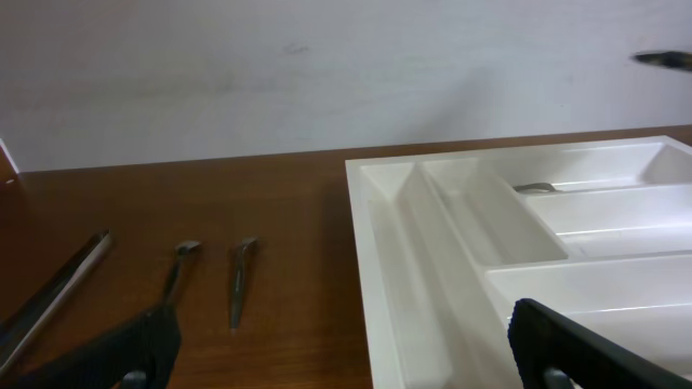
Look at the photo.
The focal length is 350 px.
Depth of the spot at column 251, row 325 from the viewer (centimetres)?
30.0

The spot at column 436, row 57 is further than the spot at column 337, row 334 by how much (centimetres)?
26.9

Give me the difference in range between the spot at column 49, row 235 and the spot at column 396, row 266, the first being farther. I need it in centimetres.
7.4

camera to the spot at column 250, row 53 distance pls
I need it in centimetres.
53.7

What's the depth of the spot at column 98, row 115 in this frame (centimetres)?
56.5

